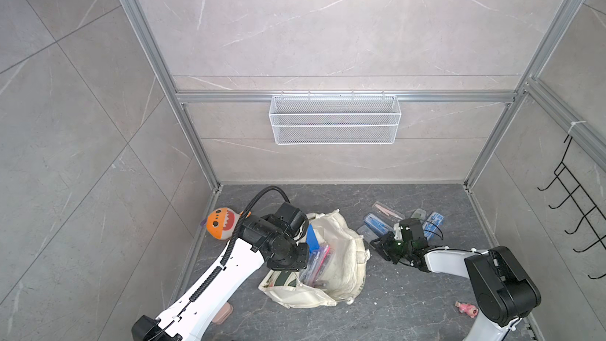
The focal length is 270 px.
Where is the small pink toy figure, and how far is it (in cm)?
(468, 309), 84.2 cm
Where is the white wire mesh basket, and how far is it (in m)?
(332, 122), 1.024 m
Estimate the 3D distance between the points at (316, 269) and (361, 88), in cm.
64.2
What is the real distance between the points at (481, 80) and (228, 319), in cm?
115.2
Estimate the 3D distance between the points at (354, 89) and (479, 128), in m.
0.525
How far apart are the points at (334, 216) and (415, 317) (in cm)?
41.9
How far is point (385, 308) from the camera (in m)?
0.876
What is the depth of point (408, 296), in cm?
90.0
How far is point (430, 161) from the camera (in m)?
1.180
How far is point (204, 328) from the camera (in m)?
0.428
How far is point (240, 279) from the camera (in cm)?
46.8
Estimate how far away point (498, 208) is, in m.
1.091
